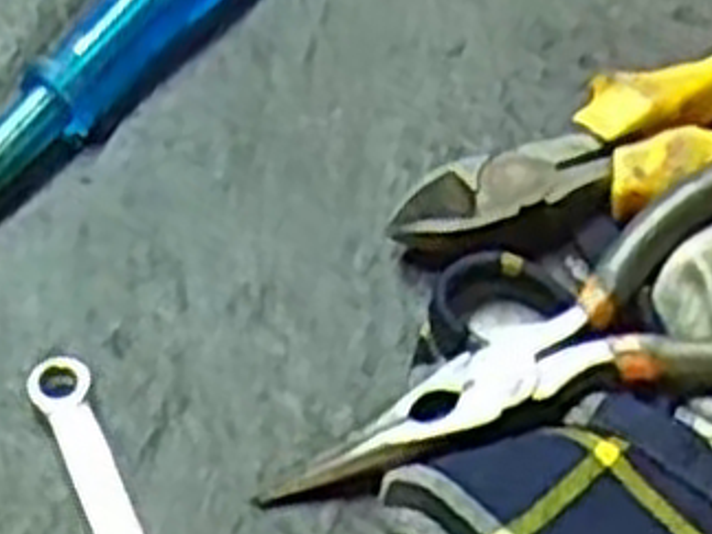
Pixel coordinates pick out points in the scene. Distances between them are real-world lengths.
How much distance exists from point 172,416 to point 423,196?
7.9 centimetres

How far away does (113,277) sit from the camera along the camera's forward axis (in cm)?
37.0

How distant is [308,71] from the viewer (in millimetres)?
418

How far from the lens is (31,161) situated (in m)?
0.391

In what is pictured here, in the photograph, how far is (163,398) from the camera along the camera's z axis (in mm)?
347

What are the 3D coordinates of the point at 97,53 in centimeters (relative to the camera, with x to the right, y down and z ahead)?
(-6.6, -5.5, 39.7)

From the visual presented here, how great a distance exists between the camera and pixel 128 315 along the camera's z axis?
0.362m

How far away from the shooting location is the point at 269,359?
0.352 metres

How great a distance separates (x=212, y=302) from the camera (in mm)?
364

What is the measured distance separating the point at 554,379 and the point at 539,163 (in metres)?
0.062

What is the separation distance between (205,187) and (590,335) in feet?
0.365

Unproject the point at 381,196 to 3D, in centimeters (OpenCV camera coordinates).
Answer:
(0.6, -1.7, 38.2)

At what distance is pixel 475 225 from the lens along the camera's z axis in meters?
0.357

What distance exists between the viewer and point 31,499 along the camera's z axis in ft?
1.078

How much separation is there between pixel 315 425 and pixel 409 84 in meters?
0.107

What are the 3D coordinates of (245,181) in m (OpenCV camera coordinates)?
(-0.028, -0.022, 0.390)

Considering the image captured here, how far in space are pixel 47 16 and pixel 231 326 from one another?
0.421ft

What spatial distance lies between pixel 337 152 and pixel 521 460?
111 millimetres
